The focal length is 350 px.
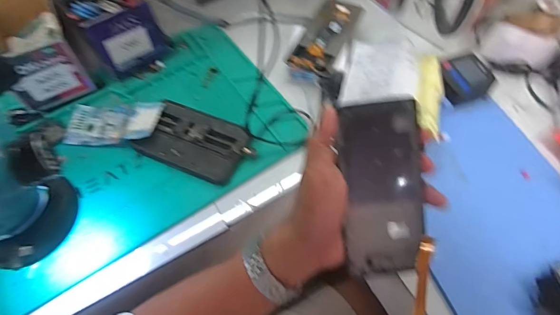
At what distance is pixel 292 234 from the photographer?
0.312 meters

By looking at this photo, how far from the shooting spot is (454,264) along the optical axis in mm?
422

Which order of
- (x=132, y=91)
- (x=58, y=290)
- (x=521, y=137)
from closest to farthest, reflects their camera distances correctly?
(x=58, y=290) → (x=521, y=137) → (x=132, y=91)

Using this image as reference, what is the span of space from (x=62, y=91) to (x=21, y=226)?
10.84 inches

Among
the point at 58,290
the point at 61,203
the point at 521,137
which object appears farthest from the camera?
the point at 521,137

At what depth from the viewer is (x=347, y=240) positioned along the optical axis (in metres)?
0.322

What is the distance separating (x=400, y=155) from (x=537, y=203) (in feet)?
0.787

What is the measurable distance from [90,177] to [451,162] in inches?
18.84

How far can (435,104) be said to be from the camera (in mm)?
454

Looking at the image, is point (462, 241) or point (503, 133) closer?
point (462, 241)

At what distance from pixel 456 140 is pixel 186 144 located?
36.4cm

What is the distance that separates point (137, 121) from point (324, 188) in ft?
1.022

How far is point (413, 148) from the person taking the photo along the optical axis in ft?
1.023

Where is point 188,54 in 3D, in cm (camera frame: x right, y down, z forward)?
(-14.7, -16.6, 57.1)

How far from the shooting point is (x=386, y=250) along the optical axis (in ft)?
1.065

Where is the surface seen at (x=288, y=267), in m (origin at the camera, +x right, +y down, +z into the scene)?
(0.008, 0.105, 0.339)

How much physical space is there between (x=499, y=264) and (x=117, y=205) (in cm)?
45.7

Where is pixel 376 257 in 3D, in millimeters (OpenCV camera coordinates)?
(89, 92, 327)

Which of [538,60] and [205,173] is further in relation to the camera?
[538,60]

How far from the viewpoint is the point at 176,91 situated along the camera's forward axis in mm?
541

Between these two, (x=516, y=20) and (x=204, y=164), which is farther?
(x=516, y=20)

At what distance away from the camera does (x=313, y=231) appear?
1.002 feet

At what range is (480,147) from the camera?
0.474 m
